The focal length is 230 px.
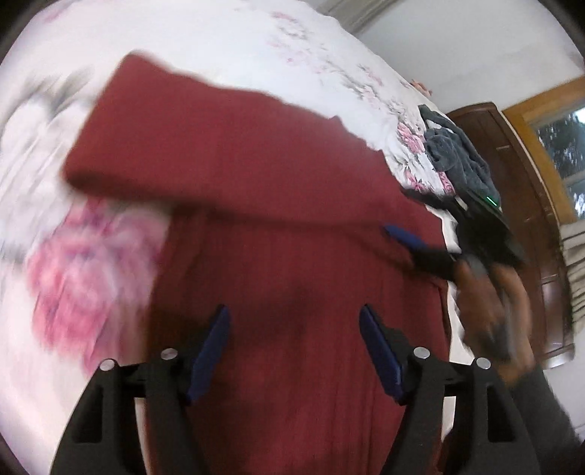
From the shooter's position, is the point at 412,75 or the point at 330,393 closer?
the point at 330,393

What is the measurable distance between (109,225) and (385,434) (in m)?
0.333

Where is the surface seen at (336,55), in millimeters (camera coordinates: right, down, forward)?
(138, -588, 559)

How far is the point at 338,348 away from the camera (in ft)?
0.599

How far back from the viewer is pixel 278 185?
202mm

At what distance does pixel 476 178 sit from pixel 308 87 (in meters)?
0.855

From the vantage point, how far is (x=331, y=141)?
293mm

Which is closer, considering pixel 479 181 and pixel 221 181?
pixel 221 181

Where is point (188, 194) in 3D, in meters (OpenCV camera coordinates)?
(-0.072, -0.030, 0.147)

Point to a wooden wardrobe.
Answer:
[520, 186]

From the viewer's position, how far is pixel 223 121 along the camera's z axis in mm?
189

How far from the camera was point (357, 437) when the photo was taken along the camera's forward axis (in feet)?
0.518

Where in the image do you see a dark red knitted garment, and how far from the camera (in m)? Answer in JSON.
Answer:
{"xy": [279, 224], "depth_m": 0.188}

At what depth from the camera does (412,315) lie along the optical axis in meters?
0.272

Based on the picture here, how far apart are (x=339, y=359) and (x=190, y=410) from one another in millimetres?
130

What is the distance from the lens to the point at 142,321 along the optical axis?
102 mm

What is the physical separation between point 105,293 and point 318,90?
0.457 metres

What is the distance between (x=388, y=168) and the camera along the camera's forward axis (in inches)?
15.38

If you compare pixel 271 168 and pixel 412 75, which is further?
pixel 412 75
